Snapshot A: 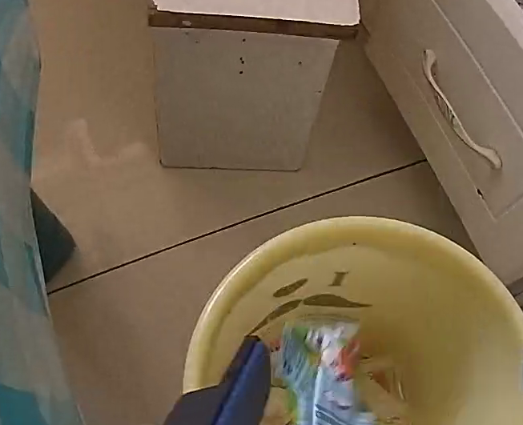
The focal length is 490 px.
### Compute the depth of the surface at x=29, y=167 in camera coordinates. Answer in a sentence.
In camera coordinates, the surface at x=29, y=167 has a depth of 35.9 cm.

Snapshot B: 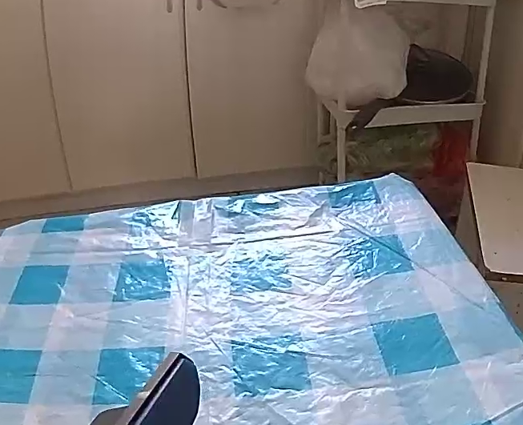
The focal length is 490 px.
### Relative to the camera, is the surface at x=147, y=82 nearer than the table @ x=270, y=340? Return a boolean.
False

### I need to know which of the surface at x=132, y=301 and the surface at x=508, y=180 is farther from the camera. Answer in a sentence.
Ranking the surface at x=132, y=301 and the surface at x=508, y=180 by depth, the farther comes out as the surface at x=508, y=180.

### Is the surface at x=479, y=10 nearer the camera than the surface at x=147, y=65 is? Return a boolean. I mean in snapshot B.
True

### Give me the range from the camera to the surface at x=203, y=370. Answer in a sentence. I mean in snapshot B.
The surface at x=203, y=370 sits 35.4 cm from the camera.

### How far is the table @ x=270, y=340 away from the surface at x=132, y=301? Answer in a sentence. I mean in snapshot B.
Between the table @ x=270, y=340 and the surface at x=132, y=301, the distance is 13.5 cm.

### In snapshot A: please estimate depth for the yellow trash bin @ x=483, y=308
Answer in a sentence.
The distance between the lens and the yellow trash bin @ x=483, y=308 is 29.8 cm.

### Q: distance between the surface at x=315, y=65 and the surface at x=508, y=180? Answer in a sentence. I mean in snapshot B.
The surface at x=315, y=65 and the surface at x=508, y=180 sit about 48.5 cm from each other.

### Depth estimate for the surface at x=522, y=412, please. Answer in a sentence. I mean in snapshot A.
Looking through the camera, the surface at x=522, y=412 is about 25.5 cm away.

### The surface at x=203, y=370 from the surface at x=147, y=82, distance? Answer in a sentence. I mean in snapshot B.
The vector from the surface at x=203, y=370 to the surface at x=147, y=82 has a length of 98.9 cm.

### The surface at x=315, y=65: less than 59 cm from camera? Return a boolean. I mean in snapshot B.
False

